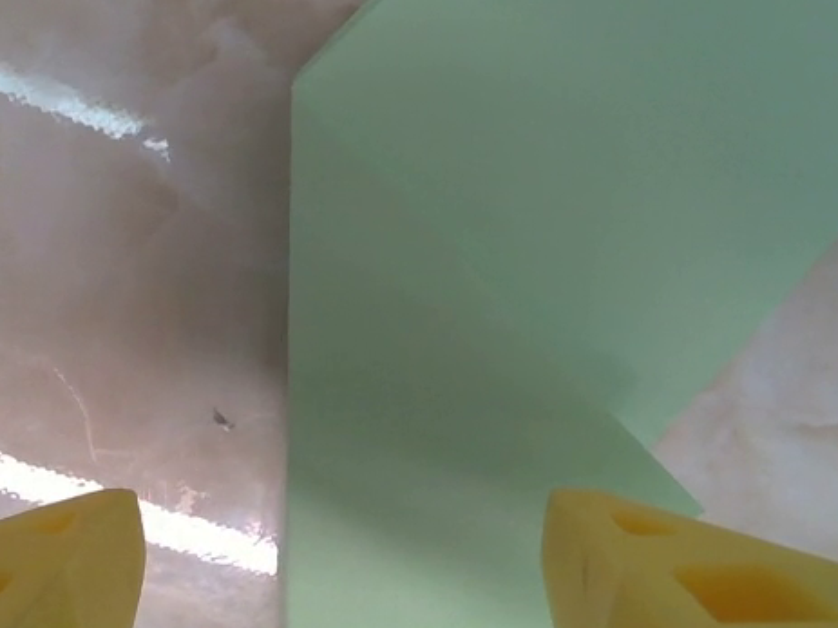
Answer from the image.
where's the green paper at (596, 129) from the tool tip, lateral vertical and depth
Right: 36 millimeters, up: 44 millimeters, forward: 30 millimeters.
